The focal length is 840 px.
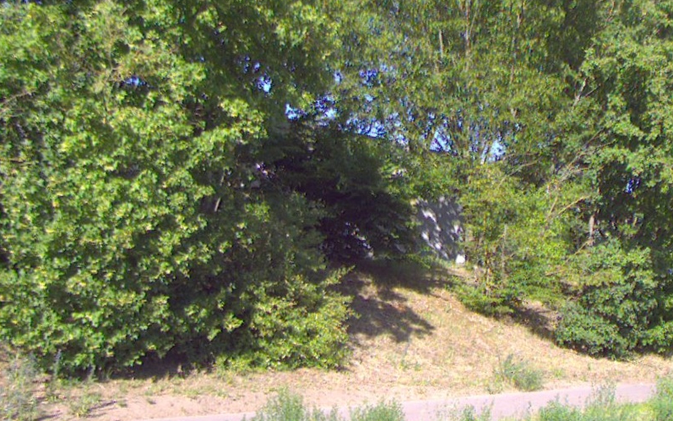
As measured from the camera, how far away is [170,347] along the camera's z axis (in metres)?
12.2

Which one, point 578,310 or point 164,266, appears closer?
point 164,266

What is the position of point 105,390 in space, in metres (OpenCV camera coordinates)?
(-2.85, 2.12, 10.15)

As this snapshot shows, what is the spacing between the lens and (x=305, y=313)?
13264 mm

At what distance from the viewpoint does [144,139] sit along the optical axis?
394 inches

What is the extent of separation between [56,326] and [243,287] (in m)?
3.10

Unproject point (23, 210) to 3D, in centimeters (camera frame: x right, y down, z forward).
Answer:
(-371, 2, 999)

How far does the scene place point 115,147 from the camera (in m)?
10.2

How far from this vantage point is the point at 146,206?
33.9 feet

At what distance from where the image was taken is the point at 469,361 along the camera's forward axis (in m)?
15.2

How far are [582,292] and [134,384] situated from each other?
11.6m

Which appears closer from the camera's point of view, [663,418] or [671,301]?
[663,418]

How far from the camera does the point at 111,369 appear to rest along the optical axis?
10.9m

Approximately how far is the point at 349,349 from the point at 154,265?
4.14 metres

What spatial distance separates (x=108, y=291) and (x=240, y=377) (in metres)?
2.50

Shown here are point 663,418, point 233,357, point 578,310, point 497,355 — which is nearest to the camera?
point 663,418

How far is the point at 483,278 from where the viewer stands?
1907cm

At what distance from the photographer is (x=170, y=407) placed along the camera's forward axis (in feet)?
33.1

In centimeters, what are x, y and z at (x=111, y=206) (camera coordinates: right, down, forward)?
(-266, -3, 997)

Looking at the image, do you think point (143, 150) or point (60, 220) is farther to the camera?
point (143, 150)

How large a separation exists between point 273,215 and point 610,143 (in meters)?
7.68

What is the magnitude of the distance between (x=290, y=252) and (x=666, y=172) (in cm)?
744

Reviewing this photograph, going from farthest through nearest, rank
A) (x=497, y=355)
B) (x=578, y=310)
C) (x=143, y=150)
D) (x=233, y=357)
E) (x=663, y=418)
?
(x=578, y=310), (x=497, y=355), (x=233, y=357), (x=143, y=150), (x=663, y=418)
